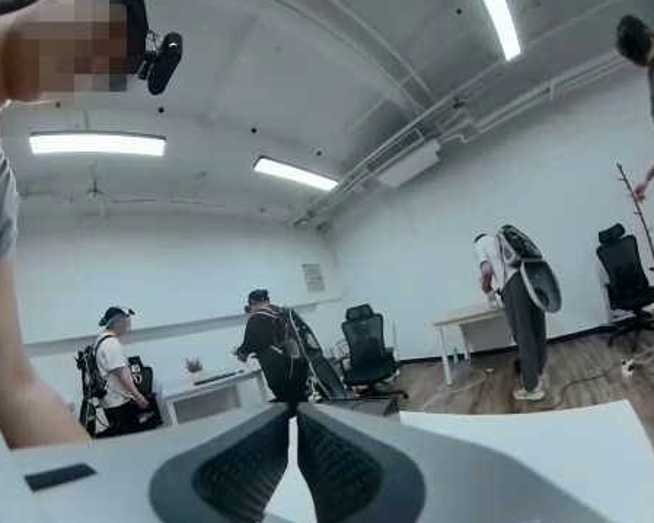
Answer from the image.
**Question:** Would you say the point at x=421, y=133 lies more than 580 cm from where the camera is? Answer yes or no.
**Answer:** No.

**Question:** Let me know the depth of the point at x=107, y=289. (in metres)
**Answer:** 1.851 m.

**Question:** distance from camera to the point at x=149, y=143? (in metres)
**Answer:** 1.406 m.

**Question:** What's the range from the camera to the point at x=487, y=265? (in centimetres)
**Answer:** 173.7 cm.

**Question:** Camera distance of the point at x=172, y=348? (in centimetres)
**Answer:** 217.7 cm.

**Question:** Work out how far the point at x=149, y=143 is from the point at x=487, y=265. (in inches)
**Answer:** 118.5 in.

